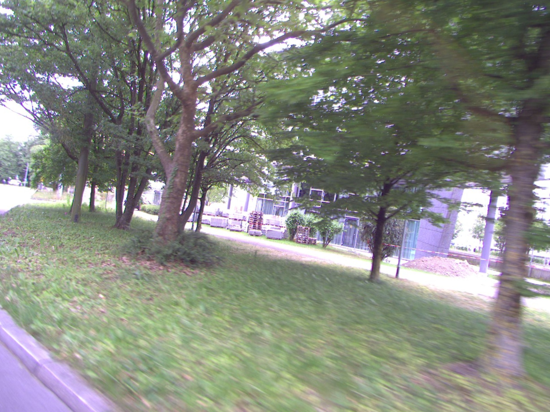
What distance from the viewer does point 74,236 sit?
10594 mm

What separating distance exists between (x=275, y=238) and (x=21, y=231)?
14.6 metres

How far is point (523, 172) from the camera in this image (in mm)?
3354

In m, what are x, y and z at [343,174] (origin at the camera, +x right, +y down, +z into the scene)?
(1.13, -0.50, 5.52)

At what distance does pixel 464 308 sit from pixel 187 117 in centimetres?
793

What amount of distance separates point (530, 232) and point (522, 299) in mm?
657

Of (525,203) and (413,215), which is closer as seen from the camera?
(525,203)

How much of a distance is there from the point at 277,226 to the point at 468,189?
61.7 ft

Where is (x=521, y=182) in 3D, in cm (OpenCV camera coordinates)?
(251, -23, 335)

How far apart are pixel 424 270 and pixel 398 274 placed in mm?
4848

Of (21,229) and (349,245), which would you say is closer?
(21,229)

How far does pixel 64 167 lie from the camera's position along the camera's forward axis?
20.8 meters

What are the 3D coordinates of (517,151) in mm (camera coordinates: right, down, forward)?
(2511, -547, 3420)

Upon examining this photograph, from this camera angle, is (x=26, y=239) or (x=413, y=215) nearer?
(x=26, y=239)

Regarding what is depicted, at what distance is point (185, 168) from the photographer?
834 centimetres

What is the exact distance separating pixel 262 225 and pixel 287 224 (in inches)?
221

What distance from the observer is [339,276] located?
9501 mm

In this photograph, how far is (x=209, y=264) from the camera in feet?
27.0

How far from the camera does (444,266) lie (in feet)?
52.3

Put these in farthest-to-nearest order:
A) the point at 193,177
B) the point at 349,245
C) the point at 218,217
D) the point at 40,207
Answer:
the point at 218,217 > the point at 349,245 > the point at 40,207 > the point at 193,177

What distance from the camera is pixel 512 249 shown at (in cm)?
336

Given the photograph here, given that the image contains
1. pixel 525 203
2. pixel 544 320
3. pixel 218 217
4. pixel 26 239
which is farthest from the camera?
pixel 218 217

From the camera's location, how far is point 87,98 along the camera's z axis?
15954mm
